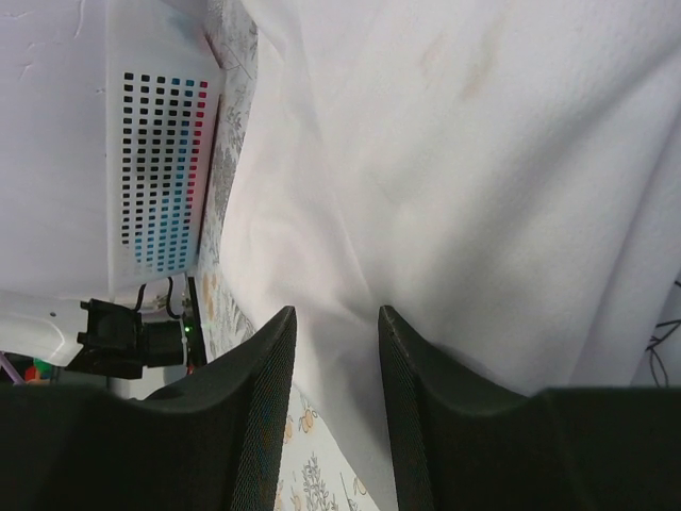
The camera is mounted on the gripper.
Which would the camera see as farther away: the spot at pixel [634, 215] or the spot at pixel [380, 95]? spot at pixel [380, 95]
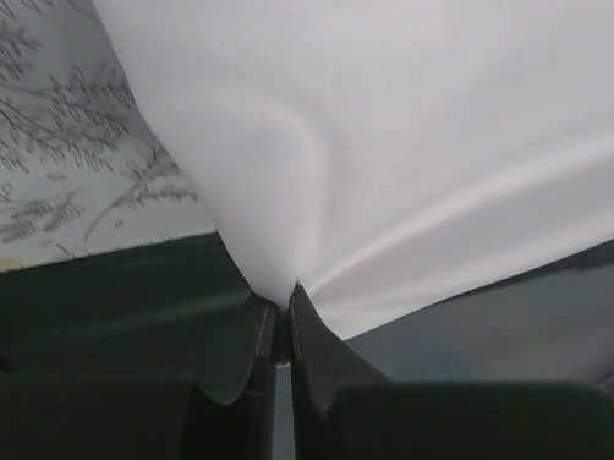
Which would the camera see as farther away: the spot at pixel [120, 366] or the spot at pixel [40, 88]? spot at pixel [120, 366]
